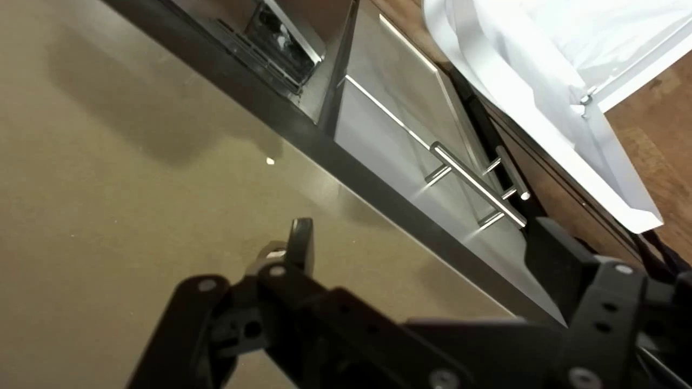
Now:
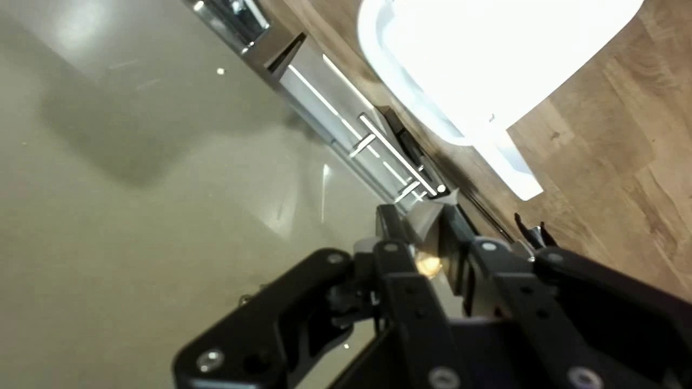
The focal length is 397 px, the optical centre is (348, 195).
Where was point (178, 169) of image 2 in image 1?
[230, 257]
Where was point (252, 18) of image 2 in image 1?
[302, 54]
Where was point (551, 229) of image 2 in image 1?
hidden
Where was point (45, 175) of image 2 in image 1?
[95, 264]
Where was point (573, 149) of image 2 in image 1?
[678, 98]
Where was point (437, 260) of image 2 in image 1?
moved
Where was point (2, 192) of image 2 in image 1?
[57, 278]
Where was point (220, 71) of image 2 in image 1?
[268, 161]
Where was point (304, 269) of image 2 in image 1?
on the gripper
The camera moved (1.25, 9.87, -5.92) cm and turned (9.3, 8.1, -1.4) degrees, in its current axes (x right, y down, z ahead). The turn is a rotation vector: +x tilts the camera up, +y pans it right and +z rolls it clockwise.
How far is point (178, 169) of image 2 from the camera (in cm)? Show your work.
In image 1: (230, 257)
Lens distortion: small
Corrected for the turn = (230, 257) rotated by (-9.3, -8.1, 1.4) degrees = (157, 327)
Shift in y = 327 - 169 = 158 px
Pixels from centre = 327 - 195 = 132 px
Depth = (focal length * move down - pixels from centre * move ahead) / shift = (397 * 9.87 - 132 * (-5.92)) / 158 = (3918.39 - (-781.44)) / 158 = 4699.83 / 158 = 29.7 cm
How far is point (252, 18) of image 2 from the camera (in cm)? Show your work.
In image 1: (302, 54)
Lens distortion: small
Corrected for the turn = (302, 54) rotated by (-9.3, -8.1, 1.4) degrees = (250, 119)
Shift in y = 119 - 18 = 101 px
Pixels from centre = 119 - 195 = -76 px
Depth = (focal length * move down - pixels from centre * move ahead) / shift = (397 * 9.87 - (-76) * (-5.92)) / 101 = (3918.39 - 449.92) / 101 = 3468.47 / 101 = 34.3 cm
